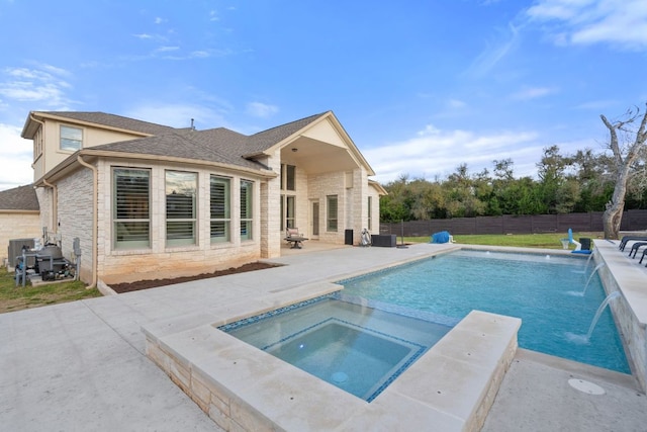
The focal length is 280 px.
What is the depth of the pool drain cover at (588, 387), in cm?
267.2
